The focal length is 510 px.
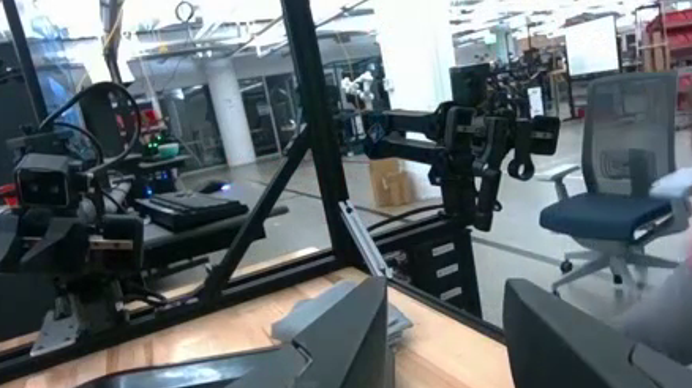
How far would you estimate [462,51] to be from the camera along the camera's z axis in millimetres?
4515

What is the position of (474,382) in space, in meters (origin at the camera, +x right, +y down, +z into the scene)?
(0.109, 0.159, 0.418)

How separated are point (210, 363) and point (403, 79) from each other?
356.9 cm

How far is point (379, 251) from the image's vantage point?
0.829 meters

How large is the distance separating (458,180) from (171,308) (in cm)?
50.0

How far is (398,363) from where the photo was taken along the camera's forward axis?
0.485 meters

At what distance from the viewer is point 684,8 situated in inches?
171.98

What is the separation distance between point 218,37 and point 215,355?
14.681 ft

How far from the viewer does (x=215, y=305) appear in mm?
738

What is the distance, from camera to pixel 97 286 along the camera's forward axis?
2.311 feet

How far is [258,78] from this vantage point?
4754mm

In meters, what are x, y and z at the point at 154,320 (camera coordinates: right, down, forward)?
(-0.254, 0.171, 0.708)

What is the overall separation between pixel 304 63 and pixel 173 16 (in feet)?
14.176

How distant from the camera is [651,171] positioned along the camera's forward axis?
6.338 feet

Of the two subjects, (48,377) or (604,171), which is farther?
(604,171)

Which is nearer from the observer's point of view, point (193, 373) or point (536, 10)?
point (193, 373)

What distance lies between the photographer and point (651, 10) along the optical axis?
172.56 inches

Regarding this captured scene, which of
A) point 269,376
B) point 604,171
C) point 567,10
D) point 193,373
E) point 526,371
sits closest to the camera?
point 269,376

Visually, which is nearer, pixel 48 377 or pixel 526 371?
pixel 526 371

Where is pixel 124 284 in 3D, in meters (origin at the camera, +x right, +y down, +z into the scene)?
(-0.309, 0.128, 0.748)

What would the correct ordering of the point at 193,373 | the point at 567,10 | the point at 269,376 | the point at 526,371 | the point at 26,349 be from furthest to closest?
the point at 567,10 > the point at 26,349 > the point at 193,373 > the point at 526,371 > the point at 269,376

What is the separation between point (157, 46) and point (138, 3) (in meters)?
0.368

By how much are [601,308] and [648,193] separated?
507 mm
